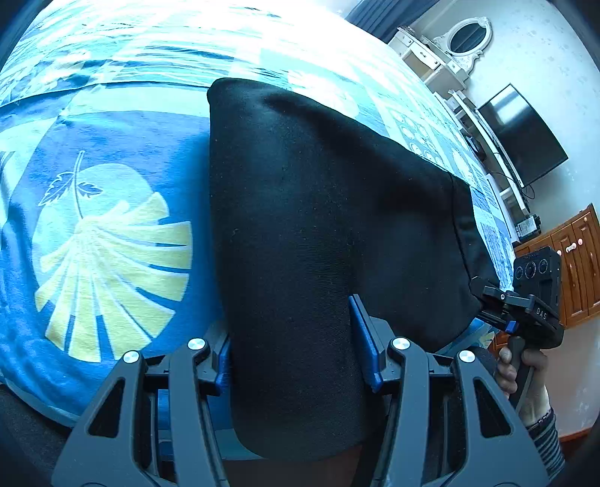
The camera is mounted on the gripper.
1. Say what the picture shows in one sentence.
The picture shows hand-held grippers handling a dark piece of fabric on a bed with a blue patterned cover in a bedroom.
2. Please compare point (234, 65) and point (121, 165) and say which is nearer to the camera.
Point (121, 165).
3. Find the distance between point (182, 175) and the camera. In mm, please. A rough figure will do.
149 mm.
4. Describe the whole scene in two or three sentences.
A folded piece of black fabric, possibly a garment, lies on a bed with a blue and white patterned cover, with gripper jaws at the bottom of the view. On the right, a hand holds another gripper device at the edge of the fabric. In the background are a flat-screen TV, a white dresser with an oval mirror, and a wooden cabinet.
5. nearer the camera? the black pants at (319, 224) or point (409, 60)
The black pants at (319, 224).
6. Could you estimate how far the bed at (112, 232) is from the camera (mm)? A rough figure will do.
112 mm.
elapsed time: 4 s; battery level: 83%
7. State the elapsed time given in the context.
The elapsed time is 4 s.
